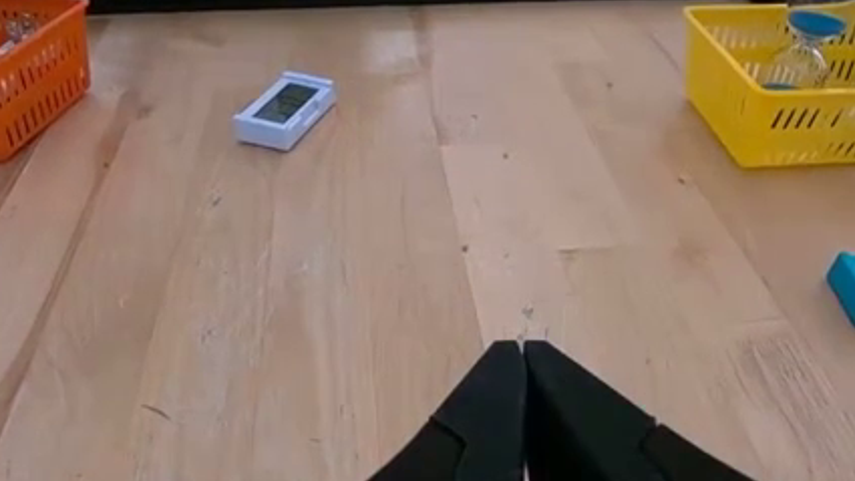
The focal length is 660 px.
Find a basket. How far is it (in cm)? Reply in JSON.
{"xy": [839, 123], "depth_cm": 36.0}
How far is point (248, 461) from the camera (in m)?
0.24
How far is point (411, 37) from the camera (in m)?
0.50
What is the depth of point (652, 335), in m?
0.29
